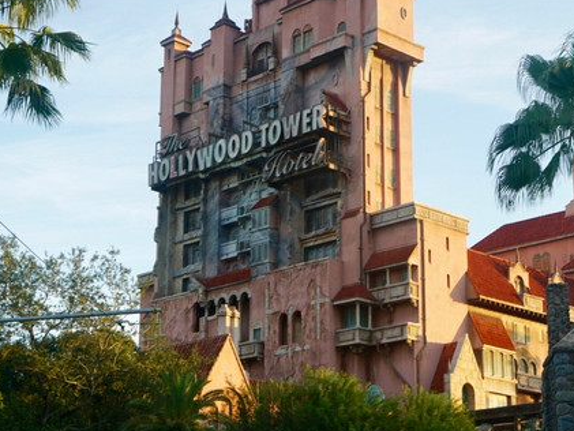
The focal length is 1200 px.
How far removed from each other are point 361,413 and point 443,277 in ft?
83.1

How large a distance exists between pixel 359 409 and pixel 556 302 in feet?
52.0

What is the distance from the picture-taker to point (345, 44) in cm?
7701

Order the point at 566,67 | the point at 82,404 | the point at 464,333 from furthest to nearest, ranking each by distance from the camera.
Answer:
the point at 464,333 > the point at 82,404 > the point at 566,67

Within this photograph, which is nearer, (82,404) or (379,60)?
(82,404)

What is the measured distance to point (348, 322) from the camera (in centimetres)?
7303

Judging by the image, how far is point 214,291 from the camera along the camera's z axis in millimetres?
79639

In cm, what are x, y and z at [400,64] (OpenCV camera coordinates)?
(748, -997, 7997)

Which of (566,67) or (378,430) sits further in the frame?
(378,430)

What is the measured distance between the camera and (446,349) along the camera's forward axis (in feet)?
237

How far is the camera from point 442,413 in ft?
167

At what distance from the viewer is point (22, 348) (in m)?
49.0

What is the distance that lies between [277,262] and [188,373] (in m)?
31.3

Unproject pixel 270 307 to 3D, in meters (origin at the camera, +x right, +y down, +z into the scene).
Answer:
(-1.03, 5.81, 75.72)

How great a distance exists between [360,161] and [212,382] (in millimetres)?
24956

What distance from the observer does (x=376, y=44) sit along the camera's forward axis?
76.5 meters

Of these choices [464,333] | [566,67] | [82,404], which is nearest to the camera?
[566,67]

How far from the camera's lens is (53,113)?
86.5 ft

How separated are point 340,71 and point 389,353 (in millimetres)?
18836

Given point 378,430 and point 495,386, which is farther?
point 495,386

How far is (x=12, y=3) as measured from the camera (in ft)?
81.3

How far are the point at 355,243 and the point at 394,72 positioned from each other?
12831 mm

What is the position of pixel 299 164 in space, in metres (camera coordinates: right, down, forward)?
(0.77, -3.24, 76.30)
